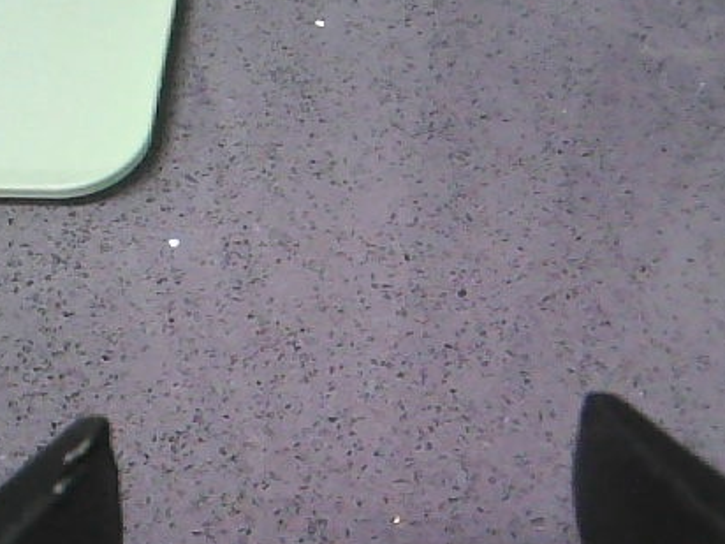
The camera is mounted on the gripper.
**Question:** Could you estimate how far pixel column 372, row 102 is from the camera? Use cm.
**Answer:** 39

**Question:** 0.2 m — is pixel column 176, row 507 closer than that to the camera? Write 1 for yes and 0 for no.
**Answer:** 0

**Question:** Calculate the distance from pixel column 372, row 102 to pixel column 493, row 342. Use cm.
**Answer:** 13

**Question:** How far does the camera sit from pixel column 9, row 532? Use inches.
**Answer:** 3

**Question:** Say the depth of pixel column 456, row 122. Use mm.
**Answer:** 390

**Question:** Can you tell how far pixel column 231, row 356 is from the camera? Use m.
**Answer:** 0.32

